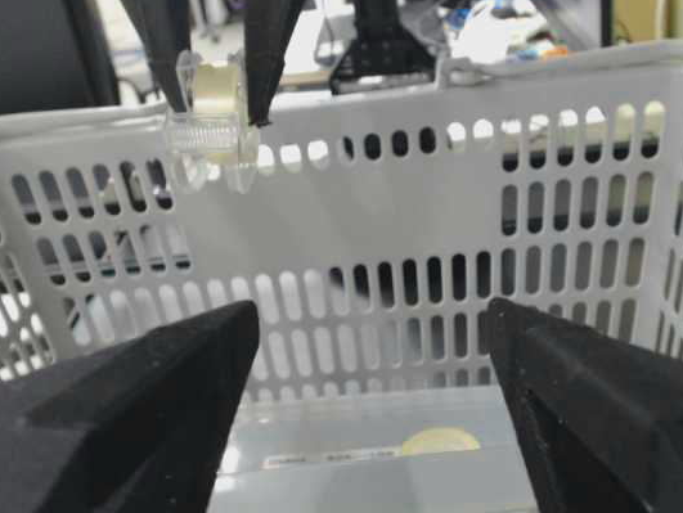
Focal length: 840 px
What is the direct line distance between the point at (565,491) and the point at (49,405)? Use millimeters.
72

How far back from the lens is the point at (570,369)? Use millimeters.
109

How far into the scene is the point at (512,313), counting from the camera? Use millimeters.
139

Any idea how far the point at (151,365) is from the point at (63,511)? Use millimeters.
31

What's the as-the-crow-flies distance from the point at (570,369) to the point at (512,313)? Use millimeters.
31

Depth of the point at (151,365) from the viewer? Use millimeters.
109

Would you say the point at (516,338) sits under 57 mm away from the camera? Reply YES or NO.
NO

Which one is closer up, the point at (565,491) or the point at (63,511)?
point at (63,511)

